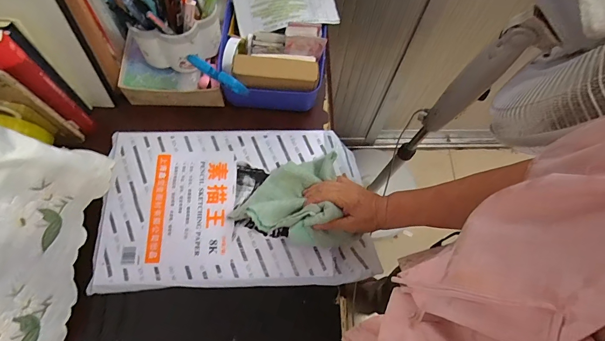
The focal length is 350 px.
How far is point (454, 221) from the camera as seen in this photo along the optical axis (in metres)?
0.482

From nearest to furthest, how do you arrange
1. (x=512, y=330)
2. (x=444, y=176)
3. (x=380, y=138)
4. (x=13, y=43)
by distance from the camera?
1. (x=512, y=330)
2. (x=13, y=43)
3. (x=380, y=138)
4. (x=444, y=176)

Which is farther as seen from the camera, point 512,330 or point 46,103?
point 46,103

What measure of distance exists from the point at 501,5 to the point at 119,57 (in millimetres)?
858

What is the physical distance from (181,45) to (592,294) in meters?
0.581

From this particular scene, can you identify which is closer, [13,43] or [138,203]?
[13,43]

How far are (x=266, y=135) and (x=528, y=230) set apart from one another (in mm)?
462

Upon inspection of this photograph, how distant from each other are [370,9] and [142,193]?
0.671m

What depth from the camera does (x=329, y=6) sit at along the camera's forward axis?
66.2 centimetres

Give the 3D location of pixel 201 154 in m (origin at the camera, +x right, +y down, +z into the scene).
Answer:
(-0.179, -0.029, 0.620)

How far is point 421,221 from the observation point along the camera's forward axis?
1.658ft

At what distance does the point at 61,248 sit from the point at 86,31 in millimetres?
328

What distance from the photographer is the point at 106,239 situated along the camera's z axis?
556 mm

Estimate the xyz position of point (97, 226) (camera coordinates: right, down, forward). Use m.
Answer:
(-0.332, 0.091, 0.564)

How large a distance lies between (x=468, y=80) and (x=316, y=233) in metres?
0.405

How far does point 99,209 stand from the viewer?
0.566 metres

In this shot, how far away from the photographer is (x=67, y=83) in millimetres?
584

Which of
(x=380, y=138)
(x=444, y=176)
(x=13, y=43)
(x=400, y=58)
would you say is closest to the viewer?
(x=13, y=43)

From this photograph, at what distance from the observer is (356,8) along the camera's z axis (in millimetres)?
854

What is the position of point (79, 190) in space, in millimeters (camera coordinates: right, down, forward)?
(-339, 31, 530)

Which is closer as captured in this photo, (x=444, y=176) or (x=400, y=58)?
(x=400, y=58)

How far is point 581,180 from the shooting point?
8.75 inches

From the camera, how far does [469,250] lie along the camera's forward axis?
0.279m
